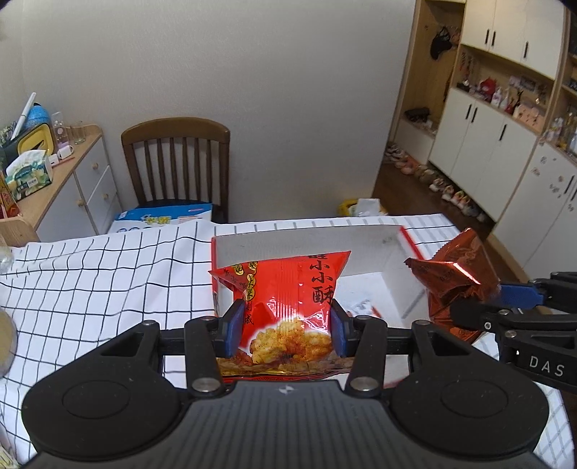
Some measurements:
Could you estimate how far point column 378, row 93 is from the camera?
Somewhere near 101.1 cm.

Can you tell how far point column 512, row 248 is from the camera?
The depth is 150.5 cm.

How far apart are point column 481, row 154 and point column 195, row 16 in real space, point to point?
About 215.3 cm, straight-line.

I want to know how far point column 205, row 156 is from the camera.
It's about 98.1 cm away.

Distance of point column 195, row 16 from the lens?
64.6 cm from the camera.

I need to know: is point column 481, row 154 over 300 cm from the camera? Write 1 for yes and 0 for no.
0

